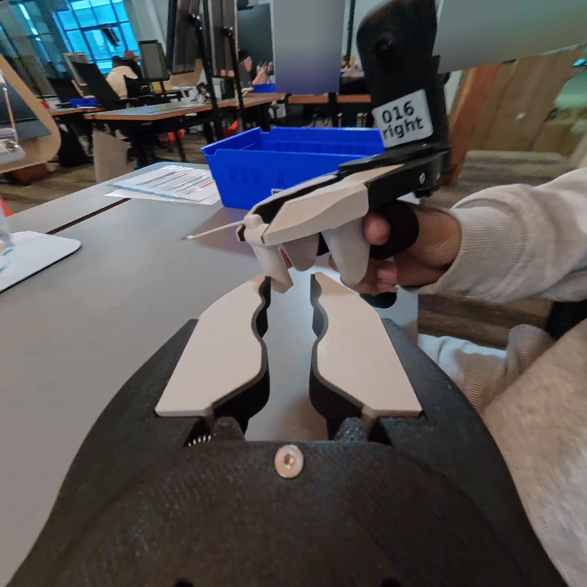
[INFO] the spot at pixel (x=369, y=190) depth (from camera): 12 centimetres
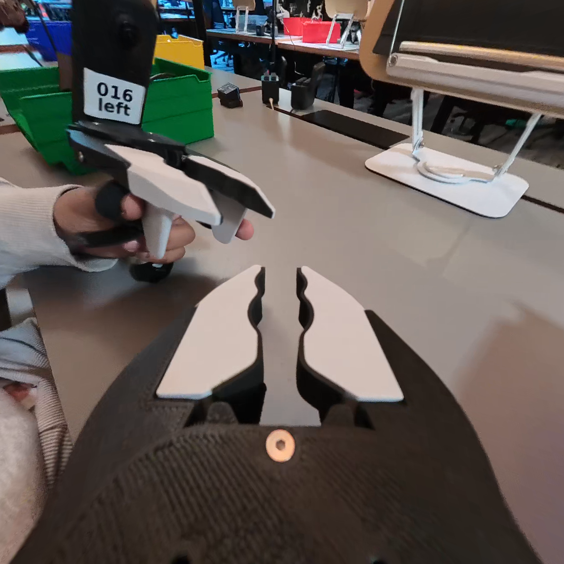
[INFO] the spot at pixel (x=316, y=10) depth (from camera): 213 centimetres
